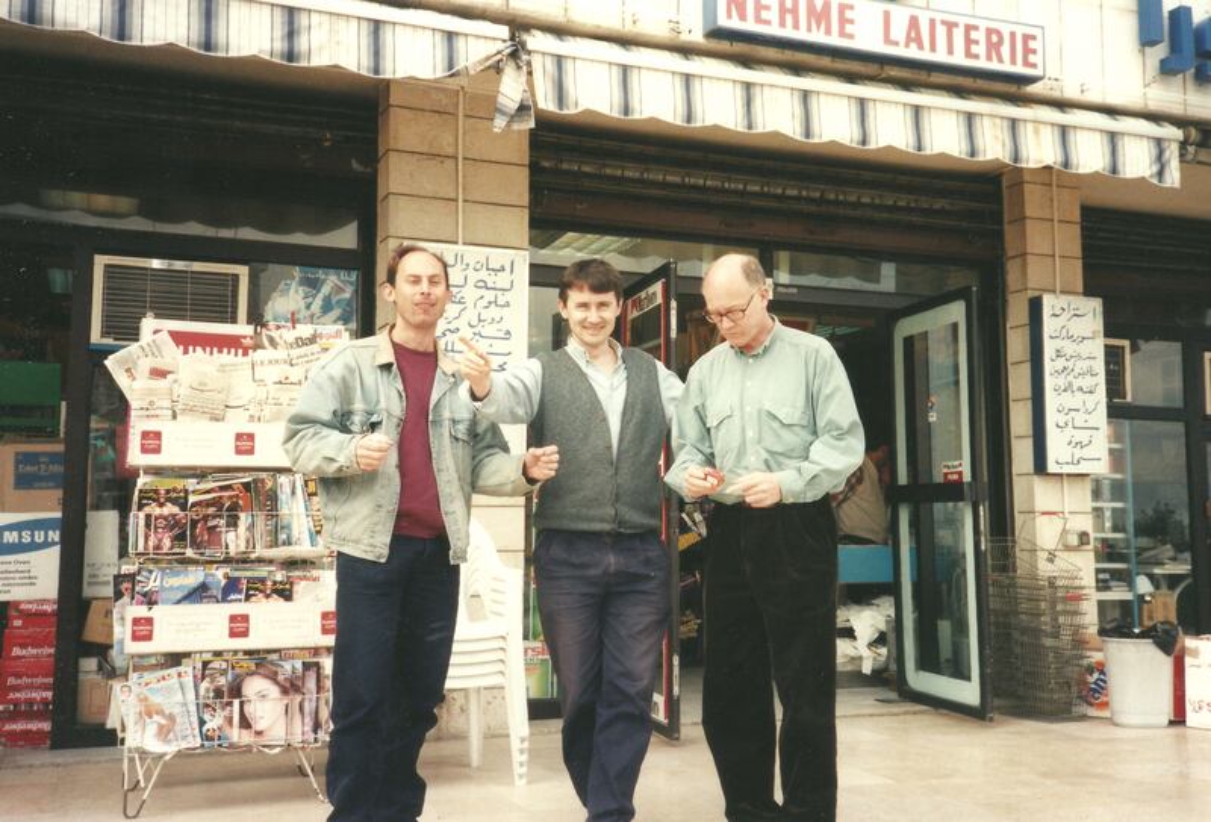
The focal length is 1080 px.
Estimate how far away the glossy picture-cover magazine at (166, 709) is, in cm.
383.8
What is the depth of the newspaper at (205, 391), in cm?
405.1
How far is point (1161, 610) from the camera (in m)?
7.63
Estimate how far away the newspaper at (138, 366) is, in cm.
402.3
